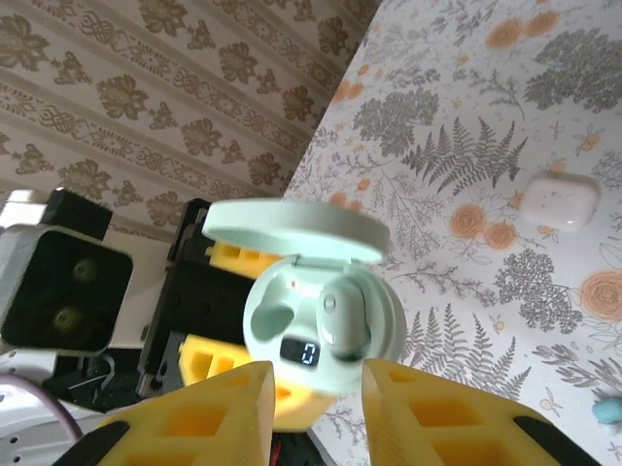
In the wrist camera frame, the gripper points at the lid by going up.
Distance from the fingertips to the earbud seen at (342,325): 2 cm.
